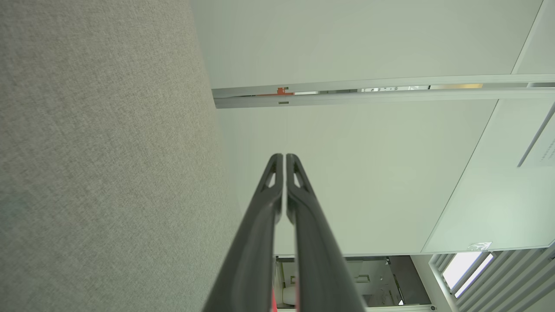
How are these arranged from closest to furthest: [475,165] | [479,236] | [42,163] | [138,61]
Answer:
[42,163], [138,61], [475,165], [479,236]

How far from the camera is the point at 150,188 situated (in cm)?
21.2

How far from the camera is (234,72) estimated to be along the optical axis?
0.692 metres

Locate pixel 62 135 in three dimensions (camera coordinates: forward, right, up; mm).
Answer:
(133, -142, 8)

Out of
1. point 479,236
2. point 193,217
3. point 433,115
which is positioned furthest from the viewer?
point 479,236

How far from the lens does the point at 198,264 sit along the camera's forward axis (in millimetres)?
302

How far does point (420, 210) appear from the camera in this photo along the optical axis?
1018mm

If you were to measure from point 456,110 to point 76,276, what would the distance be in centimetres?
101.0

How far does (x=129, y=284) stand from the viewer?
7.12 inches

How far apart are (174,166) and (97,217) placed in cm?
10.3

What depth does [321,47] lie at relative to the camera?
0.639 meters

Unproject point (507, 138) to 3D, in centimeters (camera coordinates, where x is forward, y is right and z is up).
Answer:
(77.2, 89.1, 3.9)

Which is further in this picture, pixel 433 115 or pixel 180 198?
pixel 433 115

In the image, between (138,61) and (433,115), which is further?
(433,115)

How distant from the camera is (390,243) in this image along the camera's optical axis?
117.0 centimetres

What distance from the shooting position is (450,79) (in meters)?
0.677

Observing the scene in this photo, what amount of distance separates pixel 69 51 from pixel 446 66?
0.875 m

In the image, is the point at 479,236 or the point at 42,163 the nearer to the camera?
the point at 42,163

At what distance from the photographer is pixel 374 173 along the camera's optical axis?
0.900 m

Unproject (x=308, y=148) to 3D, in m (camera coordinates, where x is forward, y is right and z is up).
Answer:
(0.842, 0.123, 0.001)

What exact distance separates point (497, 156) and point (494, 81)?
1.169 feet

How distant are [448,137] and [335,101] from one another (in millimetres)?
475

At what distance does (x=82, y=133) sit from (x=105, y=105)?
0.099ft
